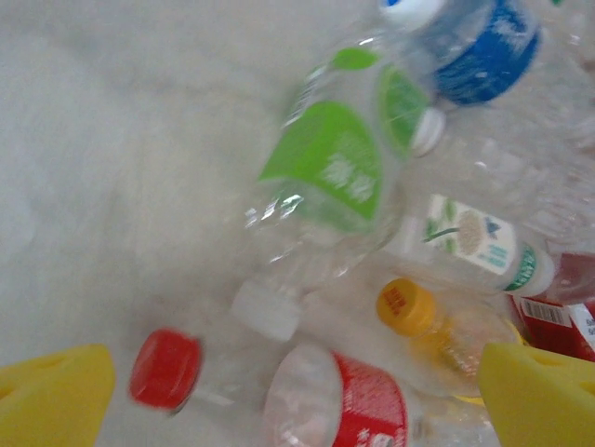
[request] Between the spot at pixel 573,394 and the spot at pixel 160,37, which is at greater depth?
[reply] the spot at pixel 160,37
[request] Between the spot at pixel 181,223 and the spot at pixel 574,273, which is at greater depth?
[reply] the spot at pixel 574,273
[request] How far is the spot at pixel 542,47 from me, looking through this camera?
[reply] roughly 22.8 centimeters
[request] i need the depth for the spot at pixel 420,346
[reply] roughly 24.6 centimeters
